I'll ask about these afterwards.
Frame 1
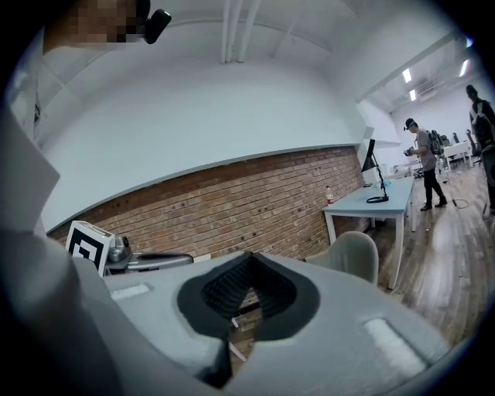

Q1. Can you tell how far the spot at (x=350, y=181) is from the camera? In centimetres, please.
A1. 135.0

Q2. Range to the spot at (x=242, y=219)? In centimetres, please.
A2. 96.3

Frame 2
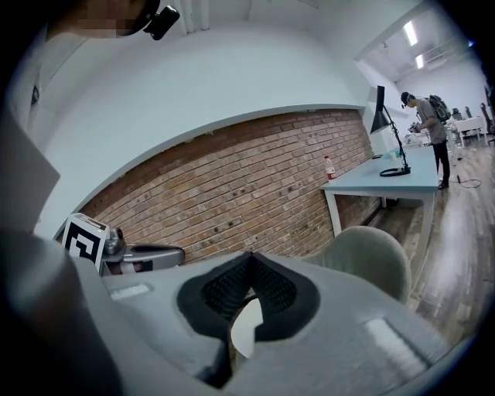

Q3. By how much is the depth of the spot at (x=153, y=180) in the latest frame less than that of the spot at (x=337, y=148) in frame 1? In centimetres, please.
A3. 67.1

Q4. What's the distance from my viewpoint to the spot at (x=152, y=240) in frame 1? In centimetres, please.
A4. 77.4

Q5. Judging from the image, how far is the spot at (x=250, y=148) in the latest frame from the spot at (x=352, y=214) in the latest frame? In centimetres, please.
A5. 124.7

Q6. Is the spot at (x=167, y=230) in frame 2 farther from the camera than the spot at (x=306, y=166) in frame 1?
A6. No

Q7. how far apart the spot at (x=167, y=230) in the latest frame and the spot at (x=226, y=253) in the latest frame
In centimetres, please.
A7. 45.7

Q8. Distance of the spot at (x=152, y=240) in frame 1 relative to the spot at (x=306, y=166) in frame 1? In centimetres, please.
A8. 161.7

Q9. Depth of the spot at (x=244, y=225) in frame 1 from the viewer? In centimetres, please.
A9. 96.3

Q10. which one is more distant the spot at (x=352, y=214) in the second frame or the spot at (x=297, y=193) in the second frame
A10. spot at (x=352, y=214) in the second frame

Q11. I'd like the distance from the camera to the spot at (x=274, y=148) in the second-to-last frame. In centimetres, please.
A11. 95.0

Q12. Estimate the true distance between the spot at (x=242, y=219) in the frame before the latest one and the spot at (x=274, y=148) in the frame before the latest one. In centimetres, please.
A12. 66.9

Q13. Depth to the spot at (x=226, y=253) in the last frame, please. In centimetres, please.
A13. 78.7

